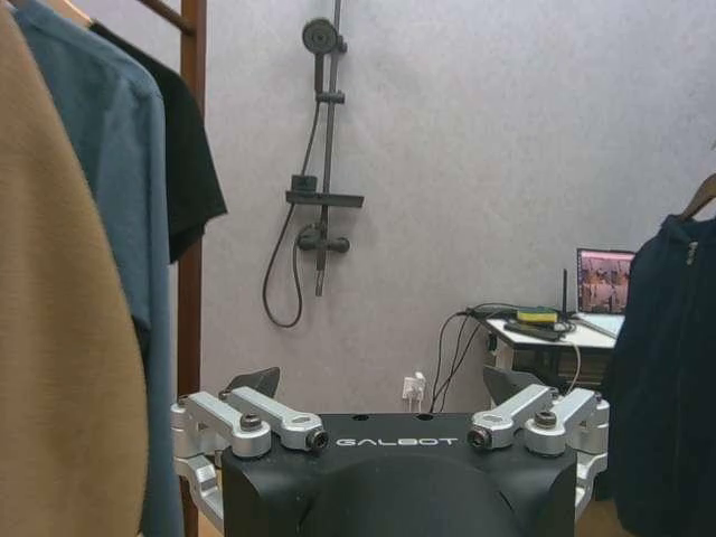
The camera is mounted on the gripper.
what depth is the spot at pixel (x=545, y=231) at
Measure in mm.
1725 mm
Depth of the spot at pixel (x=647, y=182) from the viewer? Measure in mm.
1714 mm
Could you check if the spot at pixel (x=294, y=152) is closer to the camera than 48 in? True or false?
false
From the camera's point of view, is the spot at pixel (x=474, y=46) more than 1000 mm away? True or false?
true
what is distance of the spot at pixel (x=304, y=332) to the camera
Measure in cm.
174.9 cm
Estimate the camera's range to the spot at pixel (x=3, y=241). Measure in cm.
30.9 cm
